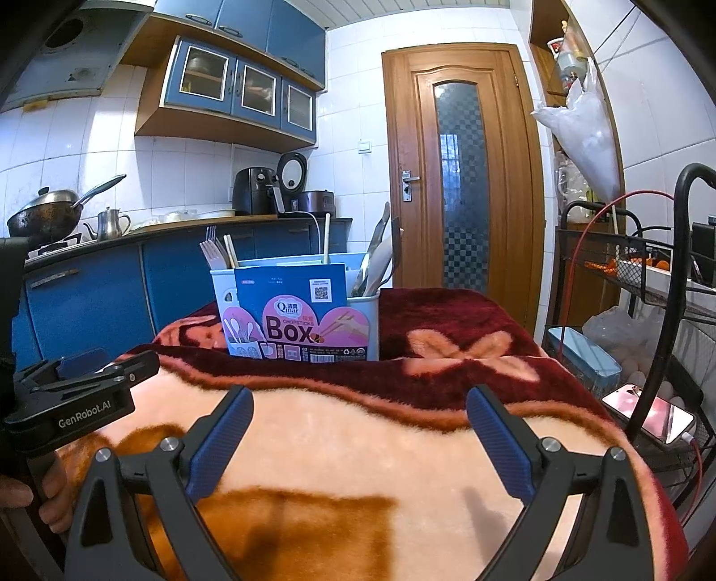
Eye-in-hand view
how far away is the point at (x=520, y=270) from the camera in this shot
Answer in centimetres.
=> 128.4 cm
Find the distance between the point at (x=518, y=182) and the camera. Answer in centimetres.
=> 115.0 cm
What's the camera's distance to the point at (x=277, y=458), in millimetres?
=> 155 mm
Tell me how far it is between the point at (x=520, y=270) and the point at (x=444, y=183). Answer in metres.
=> 0.619 m
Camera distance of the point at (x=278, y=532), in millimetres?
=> 100 mm
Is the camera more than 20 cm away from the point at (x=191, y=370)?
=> yes
